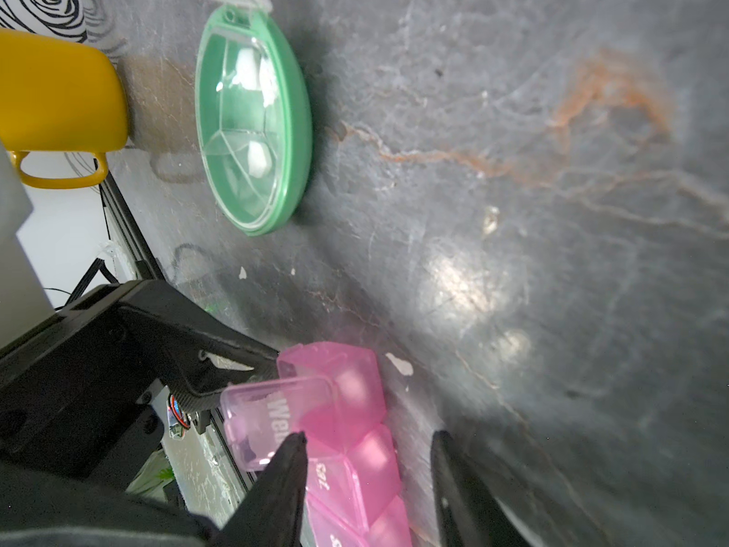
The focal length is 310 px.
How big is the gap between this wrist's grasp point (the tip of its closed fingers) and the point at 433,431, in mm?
22

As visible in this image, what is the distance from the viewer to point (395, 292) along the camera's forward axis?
3.87 inches

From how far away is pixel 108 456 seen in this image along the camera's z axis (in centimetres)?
12.5

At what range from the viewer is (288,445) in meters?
0.086

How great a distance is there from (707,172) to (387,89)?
0.224 ft

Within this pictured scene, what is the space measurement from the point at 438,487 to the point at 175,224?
26.1 cm

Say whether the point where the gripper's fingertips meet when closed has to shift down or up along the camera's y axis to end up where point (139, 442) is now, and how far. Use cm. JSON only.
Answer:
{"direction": "down", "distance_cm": 2.0}

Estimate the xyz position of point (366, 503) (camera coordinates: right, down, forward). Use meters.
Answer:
(0.001, 0.069, 0.099)

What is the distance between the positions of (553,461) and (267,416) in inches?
3.26

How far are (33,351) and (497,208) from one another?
0.160 metres

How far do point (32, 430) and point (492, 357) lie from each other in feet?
0.489

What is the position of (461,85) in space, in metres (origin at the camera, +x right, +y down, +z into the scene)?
(0.022, -0.040, 0.070)

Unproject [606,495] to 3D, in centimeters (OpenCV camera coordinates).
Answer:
(5.4, 4.6, 6.7)

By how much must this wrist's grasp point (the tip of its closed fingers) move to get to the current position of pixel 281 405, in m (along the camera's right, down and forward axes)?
(-0.029, -0.010, 0.005)

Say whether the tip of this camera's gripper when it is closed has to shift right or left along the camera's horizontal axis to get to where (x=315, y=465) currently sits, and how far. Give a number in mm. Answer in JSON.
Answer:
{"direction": "left", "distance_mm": 18}

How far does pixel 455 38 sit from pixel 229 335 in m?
0.131

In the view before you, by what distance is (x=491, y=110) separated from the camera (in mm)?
67

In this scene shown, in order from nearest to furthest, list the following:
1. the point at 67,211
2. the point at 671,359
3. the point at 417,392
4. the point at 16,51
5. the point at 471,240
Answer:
the point at 671,359 → the point at 471,240 → the point at 417,392 → the point at 16,51 → the point at 67,211

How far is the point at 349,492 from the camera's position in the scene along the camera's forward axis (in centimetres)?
9.7

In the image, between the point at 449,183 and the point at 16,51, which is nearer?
the point at 449,183

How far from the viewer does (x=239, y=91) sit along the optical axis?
4.71 inches

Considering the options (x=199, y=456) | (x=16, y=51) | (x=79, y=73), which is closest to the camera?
(x=16, y=51)

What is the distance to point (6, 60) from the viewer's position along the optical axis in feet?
0.712

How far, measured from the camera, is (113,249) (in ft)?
1.629

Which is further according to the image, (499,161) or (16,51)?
(16,51)

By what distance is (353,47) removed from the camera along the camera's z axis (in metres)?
0.089

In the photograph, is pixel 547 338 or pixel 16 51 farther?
pixel 16 51
